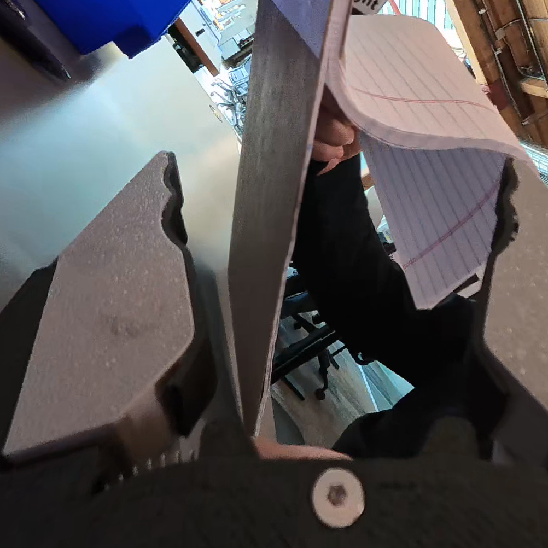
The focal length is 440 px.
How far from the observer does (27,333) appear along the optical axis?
83 millimetres

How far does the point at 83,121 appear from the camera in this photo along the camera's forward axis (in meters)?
0.27

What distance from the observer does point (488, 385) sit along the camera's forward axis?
7.0 centimetres

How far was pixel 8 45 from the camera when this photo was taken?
0.24 meters

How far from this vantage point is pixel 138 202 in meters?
0.11

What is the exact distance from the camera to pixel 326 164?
35.4 cm

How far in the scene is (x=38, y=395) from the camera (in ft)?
0.24

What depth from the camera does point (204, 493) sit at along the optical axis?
5.8 cm

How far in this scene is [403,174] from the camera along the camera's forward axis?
21.3 cm

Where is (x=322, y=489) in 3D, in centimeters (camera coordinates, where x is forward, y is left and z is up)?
(5.7, -0.7, -2.4)

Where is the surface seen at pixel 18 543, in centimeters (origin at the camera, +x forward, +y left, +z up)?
(6.1, 2.7, -2.8)
